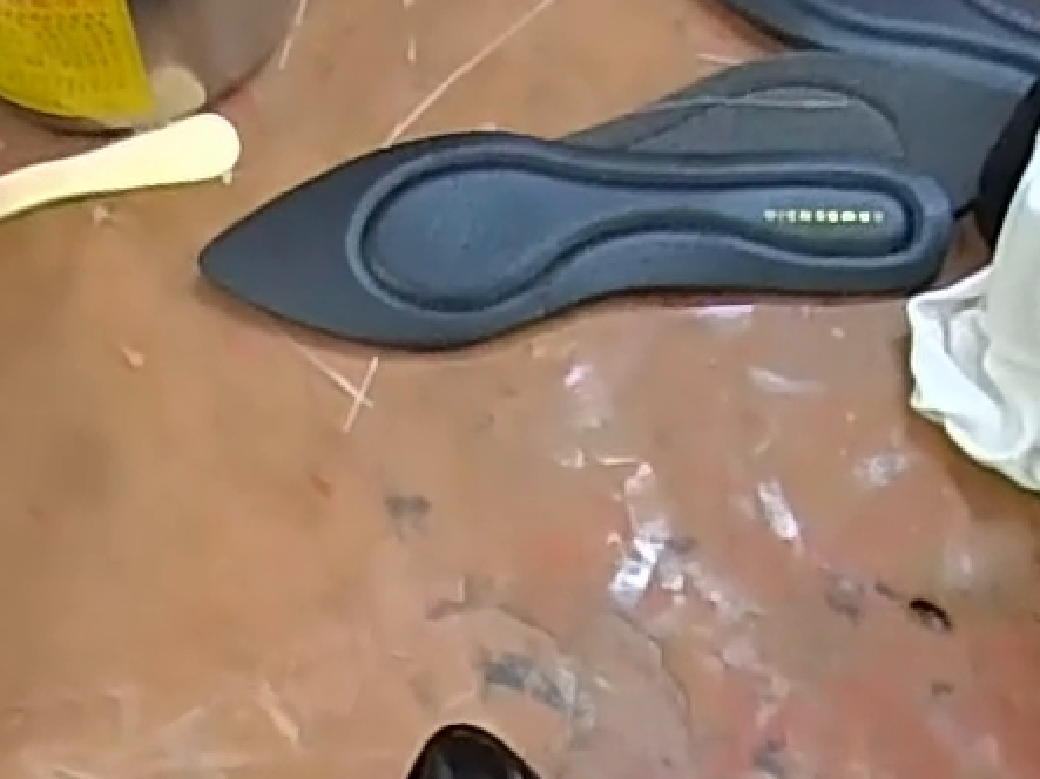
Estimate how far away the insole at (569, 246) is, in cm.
46.6
